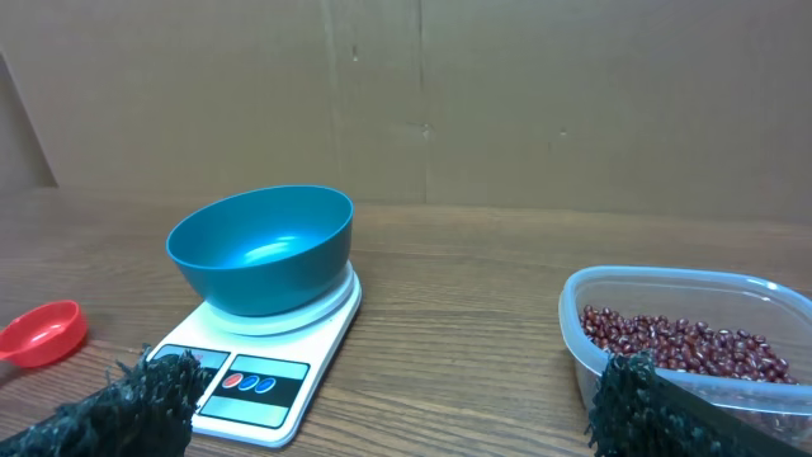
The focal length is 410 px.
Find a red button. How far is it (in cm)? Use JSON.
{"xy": [235, 378], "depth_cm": 31.8}
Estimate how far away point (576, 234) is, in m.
0.528
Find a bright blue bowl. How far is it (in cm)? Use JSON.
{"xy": [258, 248], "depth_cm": 45.0}
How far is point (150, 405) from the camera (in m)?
0.078
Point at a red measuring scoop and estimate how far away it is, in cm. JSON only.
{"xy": [46, 331], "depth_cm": 39.1}
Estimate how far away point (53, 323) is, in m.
0.395
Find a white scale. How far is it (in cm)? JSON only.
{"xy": [269, 353], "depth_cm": 33.7}
